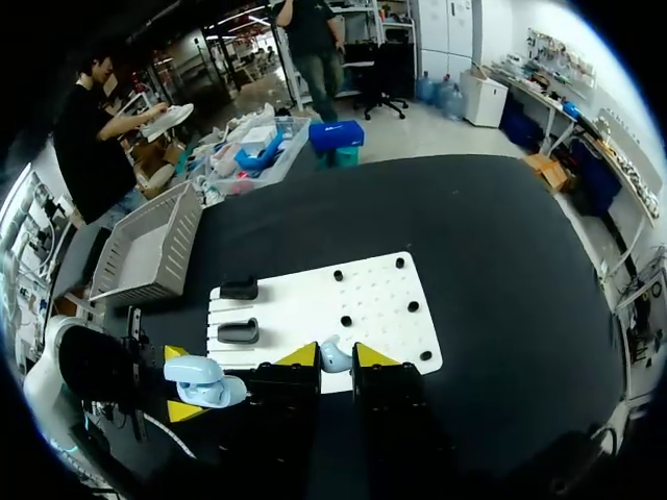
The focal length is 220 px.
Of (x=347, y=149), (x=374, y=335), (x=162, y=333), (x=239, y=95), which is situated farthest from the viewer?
(x=239, y=95)

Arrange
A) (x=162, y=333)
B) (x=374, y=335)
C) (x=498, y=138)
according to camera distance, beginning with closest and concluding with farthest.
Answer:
(x=374, y=335), (x=162, y=333), (x=498, y=138)

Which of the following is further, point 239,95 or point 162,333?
point 239,95

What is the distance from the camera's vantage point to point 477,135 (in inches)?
68.77

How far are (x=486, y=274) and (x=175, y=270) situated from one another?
1.626ft

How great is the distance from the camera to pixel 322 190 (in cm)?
38.5

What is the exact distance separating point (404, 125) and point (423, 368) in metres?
2.367

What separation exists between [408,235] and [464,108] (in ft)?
8.730

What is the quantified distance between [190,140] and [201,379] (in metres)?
3.597

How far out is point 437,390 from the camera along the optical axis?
0.203m

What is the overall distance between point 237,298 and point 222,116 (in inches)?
172.92

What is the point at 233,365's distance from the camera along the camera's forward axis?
9.45 inches

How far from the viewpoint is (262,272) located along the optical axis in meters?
0.313

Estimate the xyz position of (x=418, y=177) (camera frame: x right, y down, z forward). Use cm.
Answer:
(15.1, -15.8, 37.2)

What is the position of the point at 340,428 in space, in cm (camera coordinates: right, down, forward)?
(0.2, 19.0, 19.7)

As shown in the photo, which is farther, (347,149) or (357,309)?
(347,149)

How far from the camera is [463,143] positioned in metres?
1.682

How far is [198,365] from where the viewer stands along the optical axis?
0.102 meters

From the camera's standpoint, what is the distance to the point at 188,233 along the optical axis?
14.13 inches

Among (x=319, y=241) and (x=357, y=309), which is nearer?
(x=357, y=309)

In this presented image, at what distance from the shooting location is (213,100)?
3.260 metres

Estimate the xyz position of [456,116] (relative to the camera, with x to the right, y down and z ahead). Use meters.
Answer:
(1.398, -1.714, 1.886)

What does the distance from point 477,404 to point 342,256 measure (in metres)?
0.272
